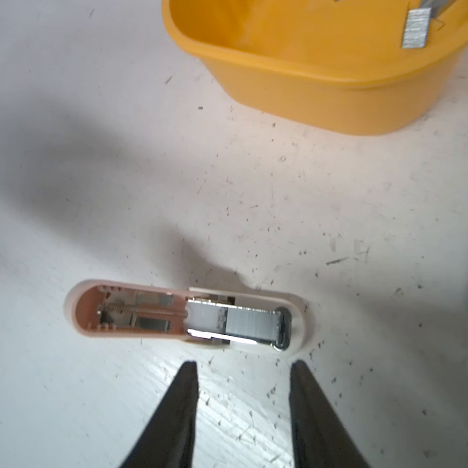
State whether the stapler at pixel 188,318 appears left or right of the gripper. left
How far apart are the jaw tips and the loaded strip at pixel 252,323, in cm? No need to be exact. 6
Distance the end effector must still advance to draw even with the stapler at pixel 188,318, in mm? 53
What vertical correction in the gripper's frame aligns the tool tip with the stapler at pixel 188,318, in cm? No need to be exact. down: 3
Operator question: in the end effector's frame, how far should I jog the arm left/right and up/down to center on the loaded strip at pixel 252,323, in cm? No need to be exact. right: 1, down: 3
